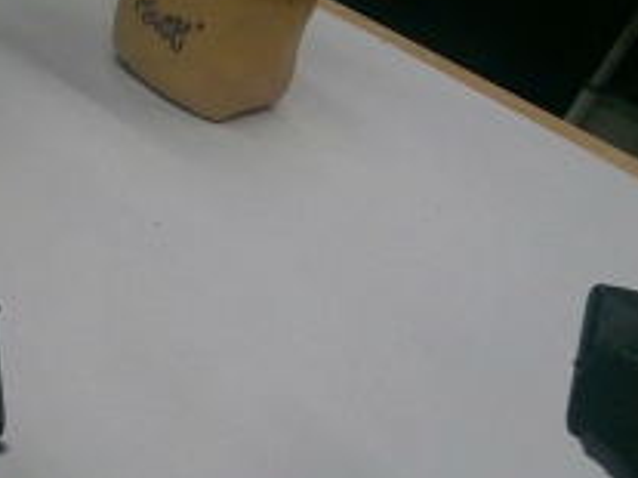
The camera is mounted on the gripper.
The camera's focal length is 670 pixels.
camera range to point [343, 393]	19.2 cm
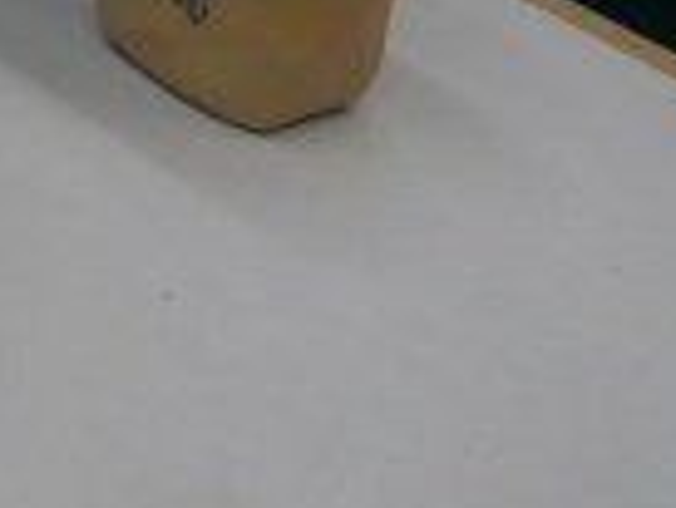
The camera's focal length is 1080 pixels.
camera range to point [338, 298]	24.8 cm
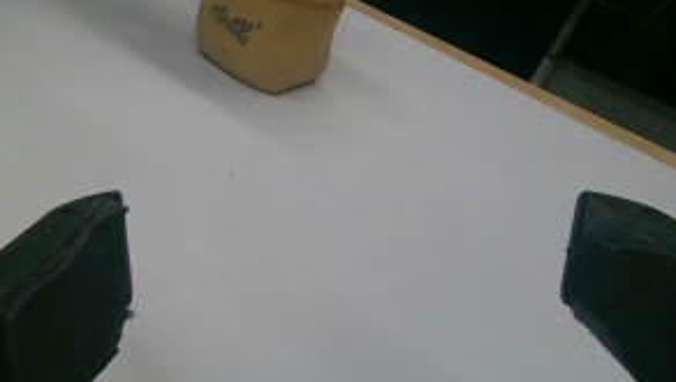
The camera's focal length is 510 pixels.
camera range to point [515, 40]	164.7 cm
